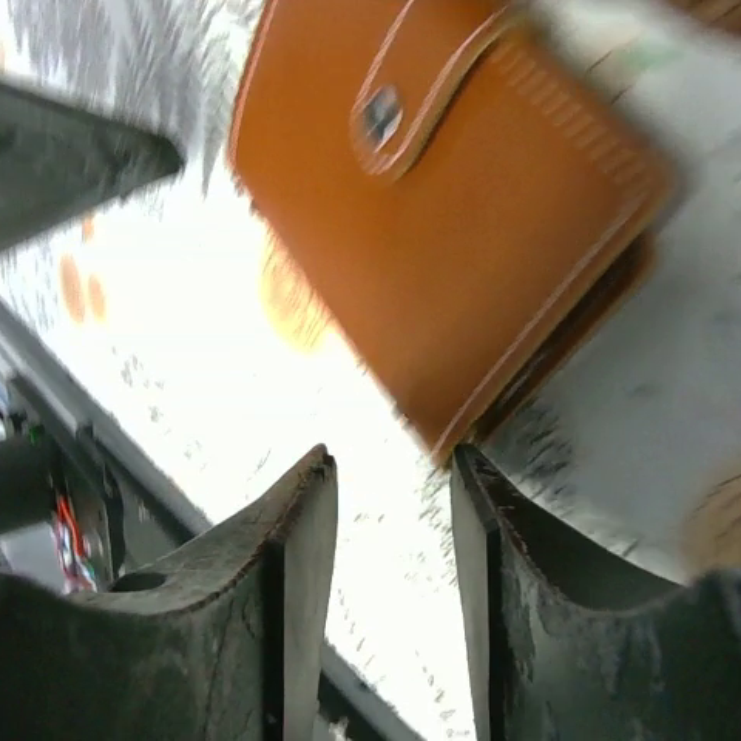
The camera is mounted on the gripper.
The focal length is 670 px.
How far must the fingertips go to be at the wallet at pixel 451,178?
6.2 cm
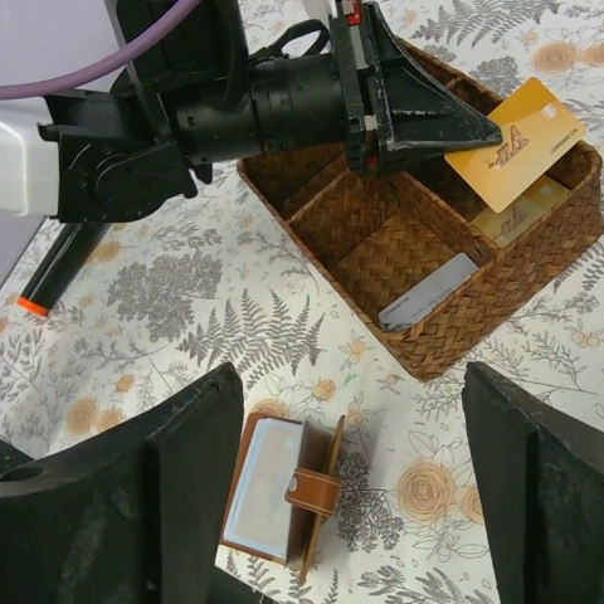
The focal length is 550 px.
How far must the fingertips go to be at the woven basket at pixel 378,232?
35.6 cm
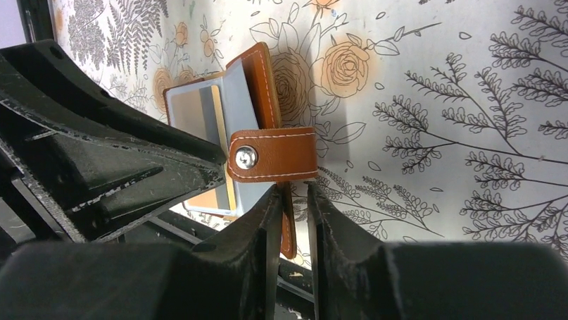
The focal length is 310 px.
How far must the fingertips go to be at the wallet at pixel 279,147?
3.3 cm
